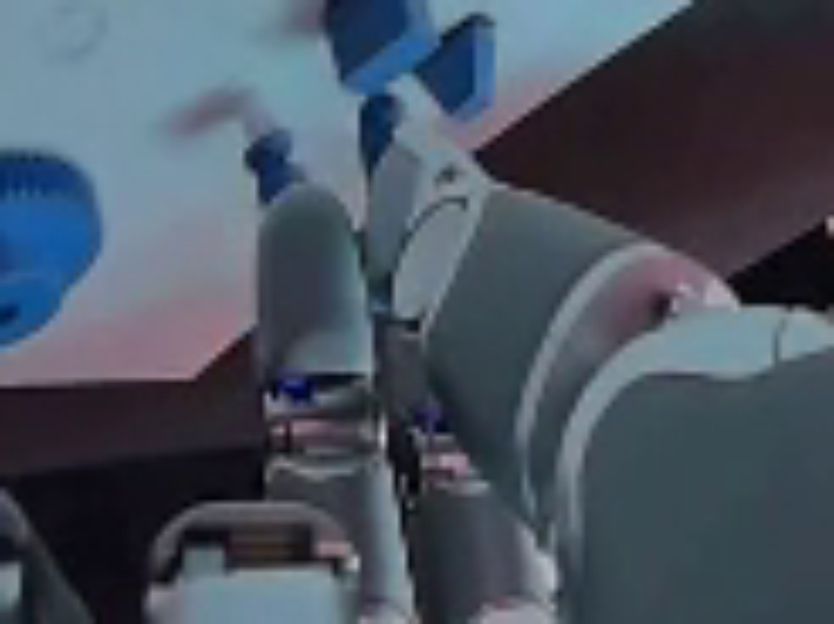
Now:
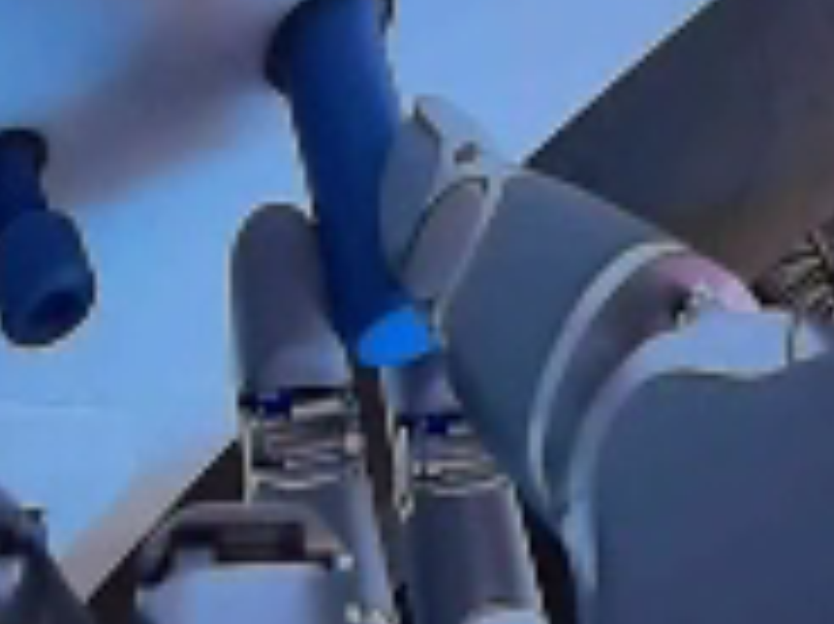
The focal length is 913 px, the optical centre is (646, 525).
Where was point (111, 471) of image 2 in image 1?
[534, 29]
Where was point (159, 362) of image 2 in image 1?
out of view
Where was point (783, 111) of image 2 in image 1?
out of view
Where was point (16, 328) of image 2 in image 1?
moved
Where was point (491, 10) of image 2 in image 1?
out of view
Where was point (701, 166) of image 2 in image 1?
out of view
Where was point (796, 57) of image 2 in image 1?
out of view
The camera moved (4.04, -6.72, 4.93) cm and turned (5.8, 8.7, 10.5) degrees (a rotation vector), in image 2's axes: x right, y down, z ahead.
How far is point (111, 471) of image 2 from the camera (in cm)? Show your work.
In image 1: (534, 29)
Lens distortion: too large to triangulate
Depth ≈ 19.6 cm
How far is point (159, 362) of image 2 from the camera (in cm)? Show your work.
In image 1: out of view, so can't triangulate
Depth ≈ 17.4 cm
